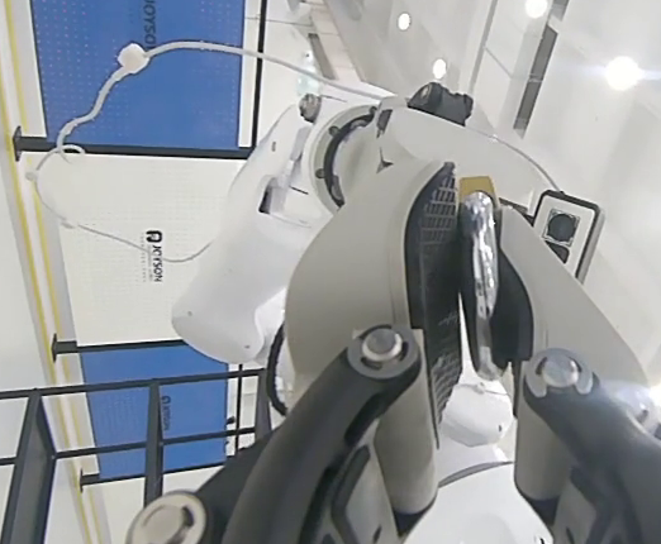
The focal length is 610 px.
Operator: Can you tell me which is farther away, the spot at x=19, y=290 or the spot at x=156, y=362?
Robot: The spot at x=156, y=362
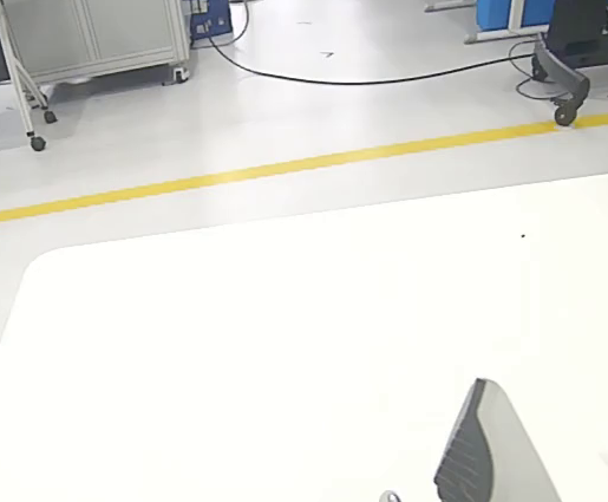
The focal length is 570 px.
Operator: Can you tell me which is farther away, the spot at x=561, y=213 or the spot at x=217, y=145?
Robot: The spot at x=217, y=145
